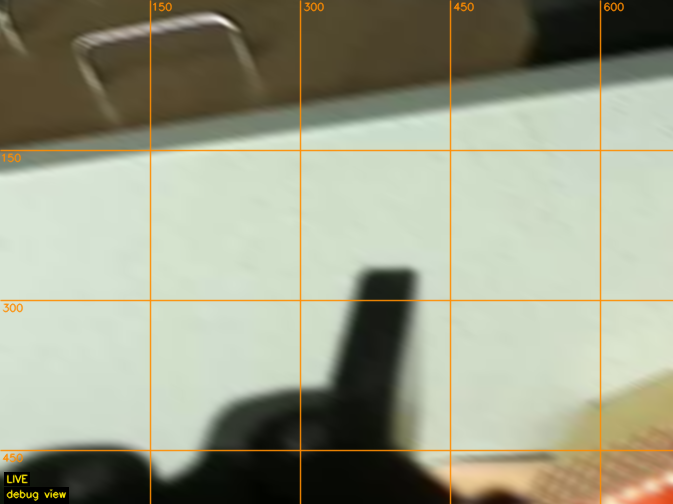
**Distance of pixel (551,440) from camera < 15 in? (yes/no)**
No

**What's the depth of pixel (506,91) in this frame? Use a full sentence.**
The distance between the camera and pixel (506,91) comes out to 21.8 in.

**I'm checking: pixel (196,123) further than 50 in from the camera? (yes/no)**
No

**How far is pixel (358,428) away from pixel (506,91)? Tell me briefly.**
Pixel (358,428) and pixel (506,91) sit about 17.7 in from each other.

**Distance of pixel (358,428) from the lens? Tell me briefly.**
Judging by eye, pixel (358,428) is 4.8 in from the camera.

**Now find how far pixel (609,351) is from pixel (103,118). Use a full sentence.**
Taking depth into account, pixel (103,118) and pixel (609,351) are 11.9 in apart.

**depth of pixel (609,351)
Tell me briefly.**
Pixel (609,351) has a depth from the camera of 24.4 in.

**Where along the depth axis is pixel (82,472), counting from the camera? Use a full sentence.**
The estimated depth of pixel (82,472) from the camera is 4.5 in.

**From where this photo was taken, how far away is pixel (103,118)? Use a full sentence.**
From the viewpoint of this photo, pixel (103,118) is 27.7 in away.

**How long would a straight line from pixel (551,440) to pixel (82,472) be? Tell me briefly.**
The distance of pixel (551,440) from pixel (82,472) is about 22.9 in.

